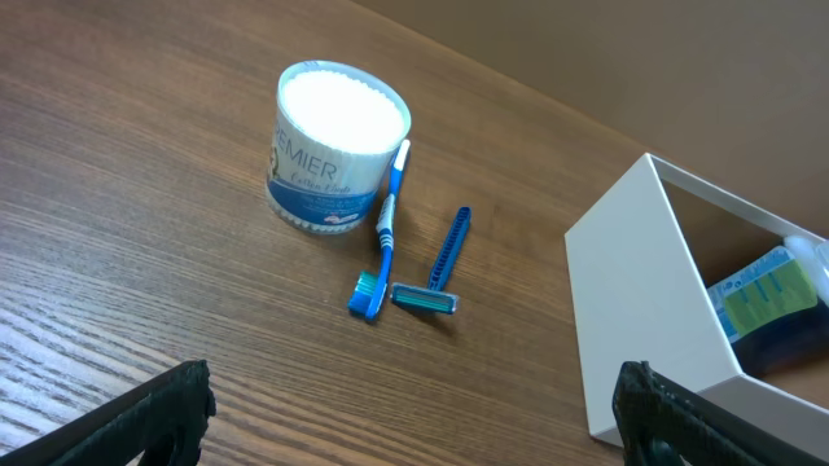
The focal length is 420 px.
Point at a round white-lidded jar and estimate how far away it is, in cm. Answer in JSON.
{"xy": [343, 118], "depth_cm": 24.7}
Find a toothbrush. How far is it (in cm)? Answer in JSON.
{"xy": [369, 290], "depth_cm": 25.9}
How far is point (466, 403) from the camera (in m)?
0.243
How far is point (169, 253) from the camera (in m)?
0.234
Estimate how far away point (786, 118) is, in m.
0.557
